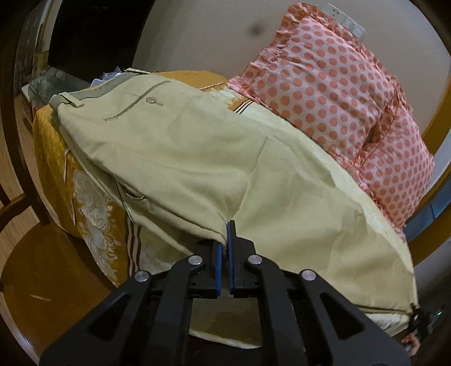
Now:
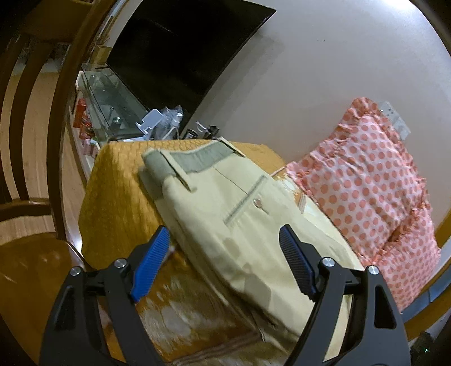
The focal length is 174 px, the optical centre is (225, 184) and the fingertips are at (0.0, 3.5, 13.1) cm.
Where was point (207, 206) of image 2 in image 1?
[92, 114]
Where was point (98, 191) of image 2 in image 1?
[42, 153]
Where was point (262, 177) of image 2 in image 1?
[162, 82]
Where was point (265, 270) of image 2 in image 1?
[142, 149]
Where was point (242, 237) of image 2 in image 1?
[125, 128]
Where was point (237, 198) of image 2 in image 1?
[129, 102]
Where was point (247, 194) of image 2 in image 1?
[140, 97]
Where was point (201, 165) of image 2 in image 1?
[101, 93]
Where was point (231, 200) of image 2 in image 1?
[122, 106]
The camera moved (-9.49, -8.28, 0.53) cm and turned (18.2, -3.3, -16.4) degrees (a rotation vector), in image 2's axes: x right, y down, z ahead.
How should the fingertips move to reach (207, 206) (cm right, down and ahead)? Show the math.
Same point in image 1: (92, 114)
Lens distortion: too large to triangulate
Estimated depth ≈ 15.1 cm
Right of the camera = (x − centre x) × depth ÷ focal length = (207 − 225) × 15.1 ÷ 174 = -1.6 cm
Down from the camera = (y − centre y) × depth ÷ focal length = (206 − 184) × 15.1 ÷ 174 = 1.9 cm
Offset = (right, down, depth) − fingertips = (-1.6, 1.9, 15.1) − (0.0, 3.5, 13.1) = (-1.6, -1.6, 2.0) cm
Would the fingertips close on that exact spot? no
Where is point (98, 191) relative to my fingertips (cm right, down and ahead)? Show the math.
Same point in image 1: (42, 153)
Lens distortion: too large to triangulate
Estimated depth ≈ 17.1 cm
Right of the camera ≈ -15.5 cm
Down from the camera ≈ 0.9 cm
Offset = (right, down, depth) − fingertips = (-15.5, 0.9, 17.1) − (0.0, 3.5, 13.1) = (-15.5, -2.6, 4.0) cm
Would the fingertips close on that exact spot? no
